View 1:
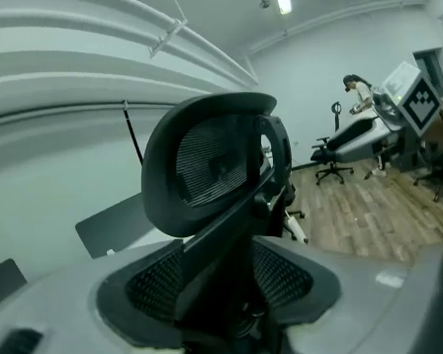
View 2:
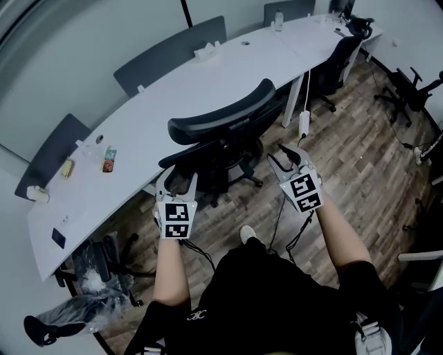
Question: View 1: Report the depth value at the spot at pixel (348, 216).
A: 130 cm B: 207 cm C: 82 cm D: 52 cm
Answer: A: 130 cm

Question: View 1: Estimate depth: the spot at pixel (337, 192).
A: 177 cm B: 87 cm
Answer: A: 177 cm

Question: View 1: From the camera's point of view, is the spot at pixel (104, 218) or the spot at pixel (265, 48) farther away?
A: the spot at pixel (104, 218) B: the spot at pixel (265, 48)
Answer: B: the spot at pixel (265, 48)

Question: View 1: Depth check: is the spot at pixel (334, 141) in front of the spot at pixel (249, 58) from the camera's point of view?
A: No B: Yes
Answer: B: Yes

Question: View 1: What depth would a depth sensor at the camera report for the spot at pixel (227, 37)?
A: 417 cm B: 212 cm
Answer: B: 212 cm

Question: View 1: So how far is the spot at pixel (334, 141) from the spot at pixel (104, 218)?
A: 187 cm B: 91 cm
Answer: B: 91 cm

